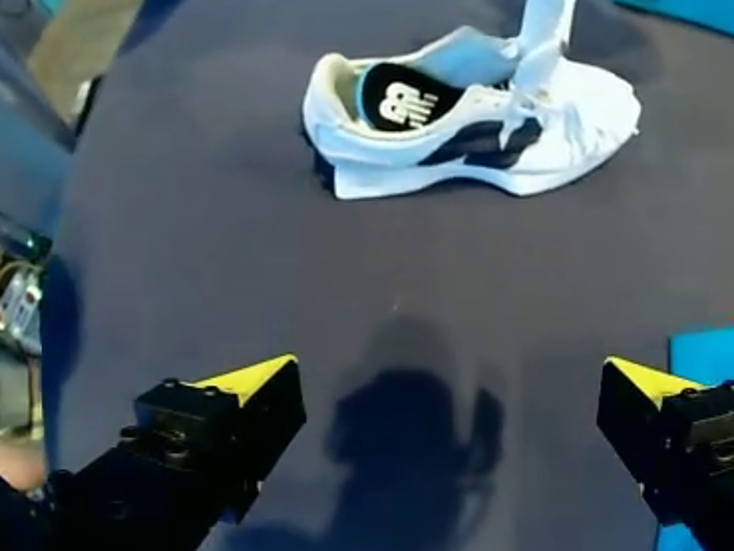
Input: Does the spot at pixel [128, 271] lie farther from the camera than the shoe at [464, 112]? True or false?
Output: True.
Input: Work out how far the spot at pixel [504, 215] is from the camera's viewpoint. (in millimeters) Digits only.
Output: 339
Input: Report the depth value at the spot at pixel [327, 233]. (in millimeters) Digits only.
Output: 354
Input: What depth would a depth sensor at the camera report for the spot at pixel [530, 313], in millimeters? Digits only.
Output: 323
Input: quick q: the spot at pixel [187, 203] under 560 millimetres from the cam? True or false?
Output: True.
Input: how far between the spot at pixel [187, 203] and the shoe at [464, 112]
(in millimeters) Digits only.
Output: 270
